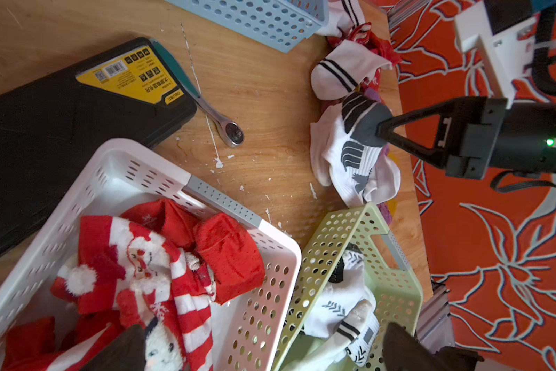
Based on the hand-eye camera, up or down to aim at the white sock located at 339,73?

Up.

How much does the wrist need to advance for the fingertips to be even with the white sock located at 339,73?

38.7cm.

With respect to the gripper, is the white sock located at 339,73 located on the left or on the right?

Right.

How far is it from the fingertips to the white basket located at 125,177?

20.2cm.

